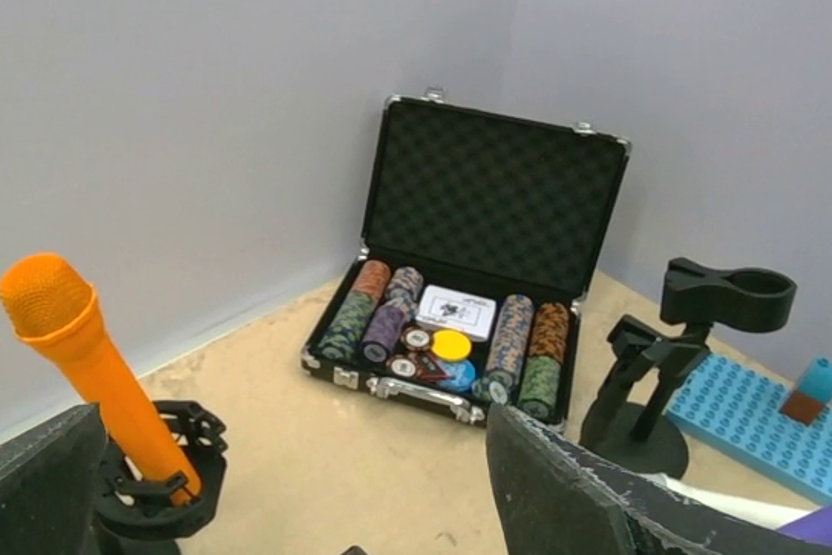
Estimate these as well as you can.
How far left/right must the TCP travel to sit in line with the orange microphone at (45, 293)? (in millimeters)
144 millimeters to the left
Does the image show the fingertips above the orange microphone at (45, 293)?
no
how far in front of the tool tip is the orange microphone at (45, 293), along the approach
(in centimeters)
16.2 centimeters
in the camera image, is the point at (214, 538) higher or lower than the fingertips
lower
